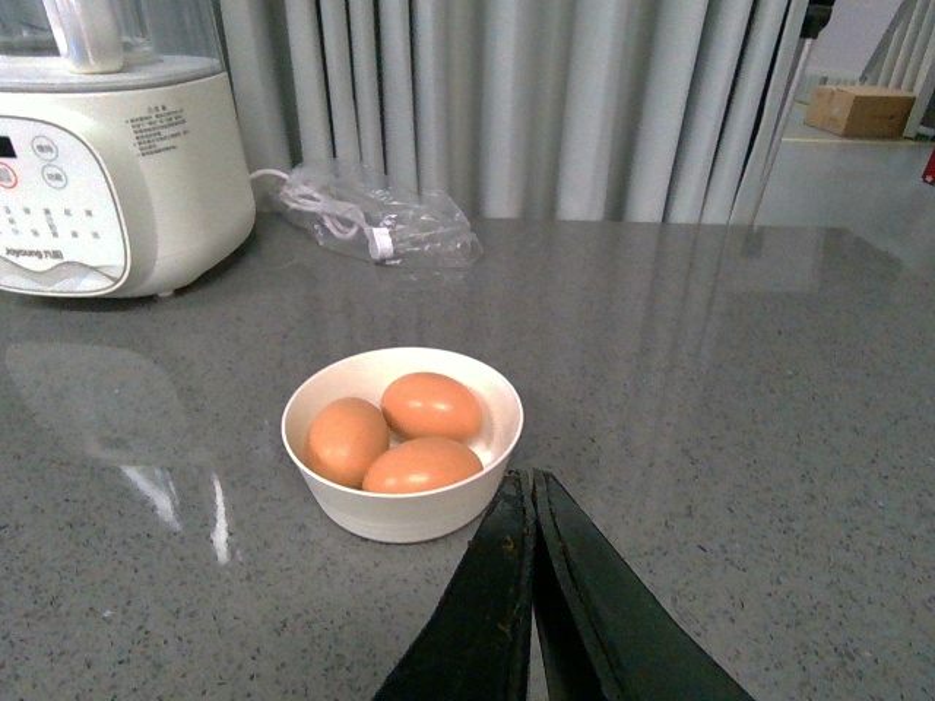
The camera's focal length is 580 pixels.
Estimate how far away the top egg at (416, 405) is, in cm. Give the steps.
Physical span ≈ 5.5 cm
Endpoints: (381, 403), (480, 409)
Apparent span = √((480 − 381)² + (409 − 403)²) = 99 px
Distance = focal length × physical span ÷ apparent span = 580 × 5.5 ÷ 99 = 32.2 cm
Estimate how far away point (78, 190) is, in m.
0.411
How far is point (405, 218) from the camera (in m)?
0.565
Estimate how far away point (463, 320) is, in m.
0.478
